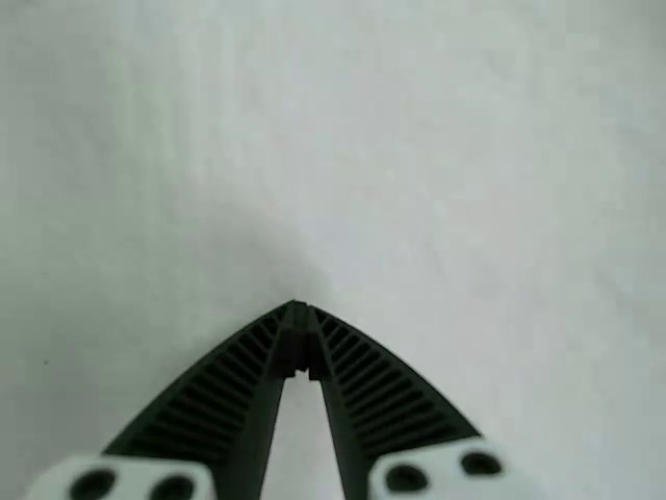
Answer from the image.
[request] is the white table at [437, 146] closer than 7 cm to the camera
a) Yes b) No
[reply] b
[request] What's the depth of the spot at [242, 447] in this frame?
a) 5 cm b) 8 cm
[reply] b
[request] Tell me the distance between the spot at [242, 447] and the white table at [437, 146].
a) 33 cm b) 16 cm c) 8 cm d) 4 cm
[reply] c
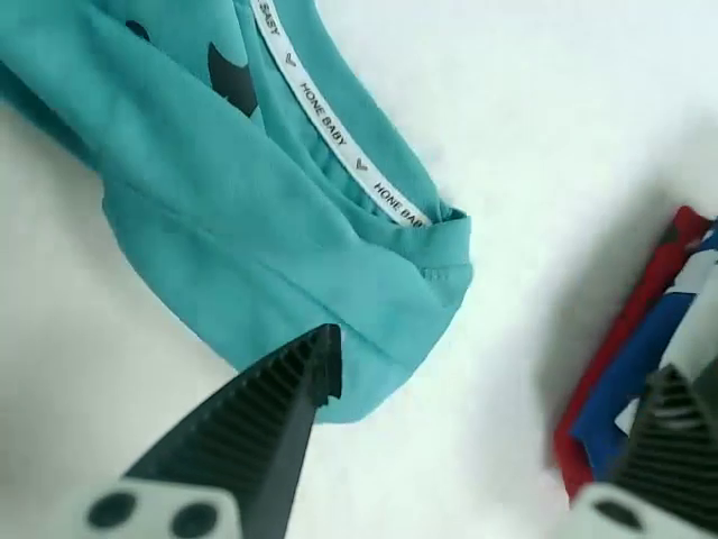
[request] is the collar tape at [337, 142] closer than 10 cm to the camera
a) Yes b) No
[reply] b
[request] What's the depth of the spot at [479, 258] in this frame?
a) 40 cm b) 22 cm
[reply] b
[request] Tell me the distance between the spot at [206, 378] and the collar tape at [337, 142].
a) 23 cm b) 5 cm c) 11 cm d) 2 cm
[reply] c
